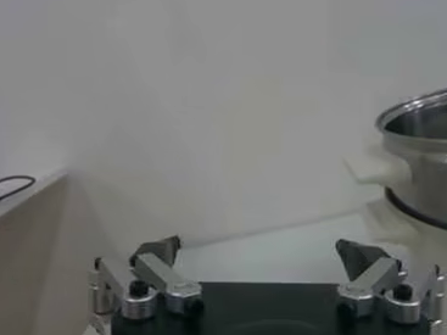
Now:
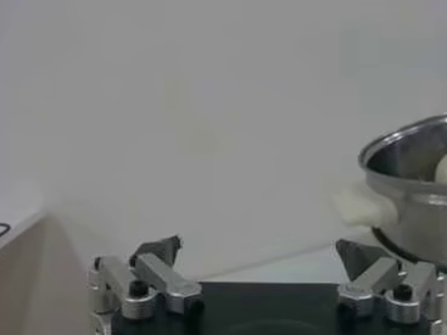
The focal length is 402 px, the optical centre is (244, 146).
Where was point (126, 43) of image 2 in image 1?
[149, 4]
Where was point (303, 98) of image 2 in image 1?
[325, 65]
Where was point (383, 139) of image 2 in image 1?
[402, 106]
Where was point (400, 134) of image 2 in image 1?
[420, 102]
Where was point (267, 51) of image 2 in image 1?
[290, 17]
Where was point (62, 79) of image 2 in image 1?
[87, 39]
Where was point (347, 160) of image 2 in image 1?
[366, 125]
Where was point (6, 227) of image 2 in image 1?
[31, 180]
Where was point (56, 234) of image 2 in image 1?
[78, 191]
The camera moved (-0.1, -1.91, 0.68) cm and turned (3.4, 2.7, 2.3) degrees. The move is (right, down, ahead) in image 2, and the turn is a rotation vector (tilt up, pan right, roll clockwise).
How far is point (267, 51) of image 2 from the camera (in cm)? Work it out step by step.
In image 1: (290, 17)
Lens distortion: small
Corrected for the turn = (290, 17) rotated by (-3.4, -2.7, -2.3) degrees = (266, 42)
Shift in y = 42 − 51 = -9 px, too small to triangulate
Depth by eye ≈ 66.9 cm
